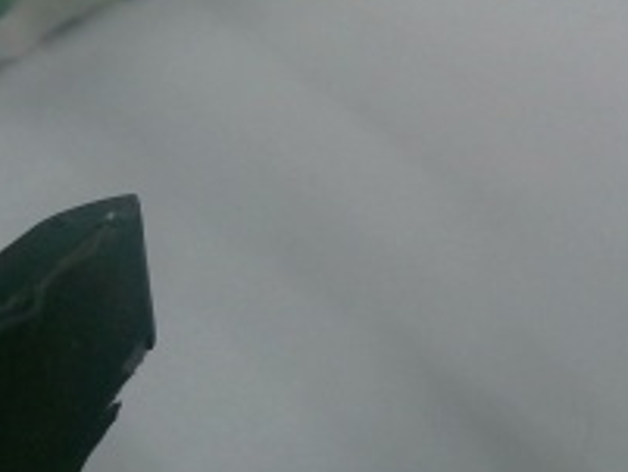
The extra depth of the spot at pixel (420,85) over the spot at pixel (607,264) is 0.037 m.
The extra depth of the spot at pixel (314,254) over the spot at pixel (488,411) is 0.026 m.
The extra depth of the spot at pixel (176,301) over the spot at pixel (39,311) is 0.117 m.
